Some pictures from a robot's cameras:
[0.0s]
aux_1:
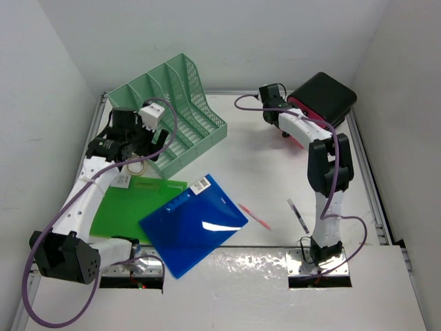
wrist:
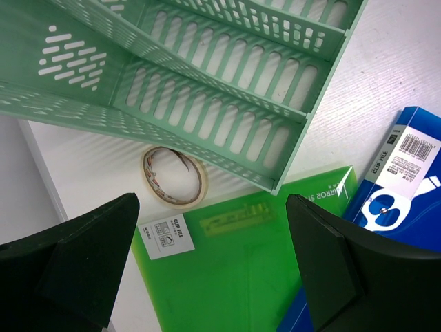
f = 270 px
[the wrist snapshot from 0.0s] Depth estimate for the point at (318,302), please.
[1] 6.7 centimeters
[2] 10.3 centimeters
2

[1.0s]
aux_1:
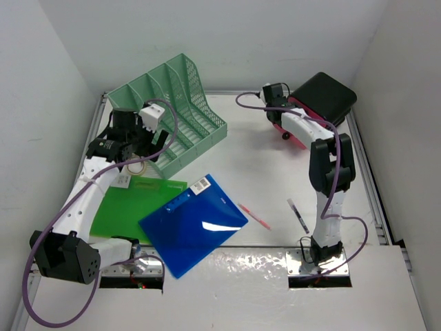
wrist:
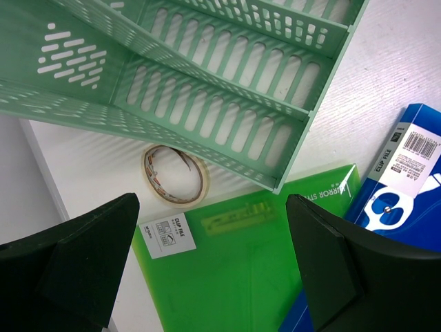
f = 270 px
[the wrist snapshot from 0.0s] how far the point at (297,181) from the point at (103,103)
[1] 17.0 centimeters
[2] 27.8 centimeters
2

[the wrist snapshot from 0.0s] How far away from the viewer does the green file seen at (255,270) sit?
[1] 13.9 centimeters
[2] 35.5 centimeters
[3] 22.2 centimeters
2

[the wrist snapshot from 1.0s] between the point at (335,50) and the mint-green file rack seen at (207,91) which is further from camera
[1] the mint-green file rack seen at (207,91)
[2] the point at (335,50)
1

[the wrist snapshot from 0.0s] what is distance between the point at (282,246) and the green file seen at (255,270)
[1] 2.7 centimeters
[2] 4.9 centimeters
2

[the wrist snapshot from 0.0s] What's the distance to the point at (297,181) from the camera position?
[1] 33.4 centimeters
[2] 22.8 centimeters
1

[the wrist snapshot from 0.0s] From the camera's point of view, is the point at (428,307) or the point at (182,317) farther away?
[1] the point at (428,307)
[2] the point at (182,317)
2

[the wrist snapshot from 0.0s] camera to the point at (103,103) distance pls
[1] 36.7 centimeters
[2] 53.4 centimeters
1

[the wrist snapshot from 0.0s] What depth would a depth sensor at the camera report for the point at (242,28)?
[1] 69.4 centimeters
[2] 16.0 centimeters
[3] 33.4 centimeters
3

